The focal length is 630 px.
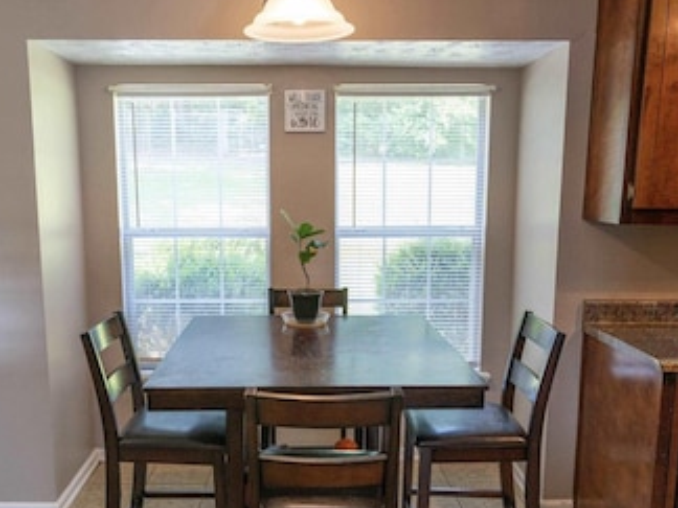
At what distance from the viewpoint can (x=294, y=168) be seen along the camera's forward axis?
3.27 meters

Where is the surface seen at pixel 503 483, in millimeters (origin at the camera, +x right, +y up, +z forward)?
(652, -926, 2525)

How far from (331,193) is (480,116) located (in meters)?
0.86

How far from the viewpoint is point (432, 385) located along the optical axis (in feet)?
6.25

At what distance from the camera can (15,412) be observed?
2704 mm

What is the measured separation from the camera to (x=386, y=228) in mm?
3378

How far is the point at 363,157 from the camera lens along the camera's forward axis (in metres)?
3.31

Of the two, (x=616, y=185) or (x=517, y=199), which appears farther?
(x=517, y=199)

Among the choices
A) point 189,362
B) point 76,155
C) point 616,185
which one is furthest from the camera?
point 76,155

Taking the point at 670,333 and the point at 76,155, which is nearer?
the point at 670,333

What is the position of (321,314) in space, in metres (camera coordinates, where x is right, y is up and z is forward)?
(-0.08, -0.27, 2.75)

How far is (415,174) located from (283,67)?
0.87 meters

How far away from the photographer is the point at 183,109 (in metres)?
3.21

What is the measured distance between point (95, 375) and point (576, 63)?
227cm

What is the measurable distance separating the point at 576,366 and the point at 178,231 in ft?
6.77

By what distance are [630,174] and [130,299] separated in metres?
2.46

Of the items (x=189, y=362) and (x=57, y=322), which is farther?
(x=57, y=322)

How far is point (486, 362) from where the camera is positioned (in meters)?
3.49

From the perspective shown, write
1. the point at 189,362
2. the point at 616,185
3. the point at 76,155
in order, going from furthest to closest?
the point at 76,155, the point at 616,185, the point at 189,362

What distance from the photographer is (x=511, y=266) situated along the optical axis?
3421mm

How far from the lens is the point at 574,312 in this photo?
2827 mm

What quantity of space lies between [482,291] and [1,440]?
2484mm

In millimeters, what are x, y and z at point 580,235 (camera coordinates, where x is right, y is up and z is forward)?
(1038, 77, 2794)
